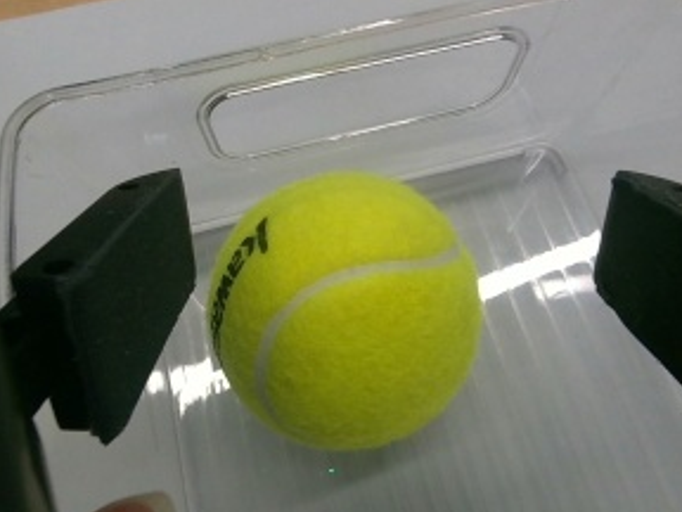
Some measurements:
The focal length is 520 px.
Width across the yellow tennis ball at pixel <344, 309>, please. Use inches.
2.3 inches

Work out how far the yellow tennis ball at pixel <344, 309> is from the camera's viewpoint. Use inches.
4.1 inches

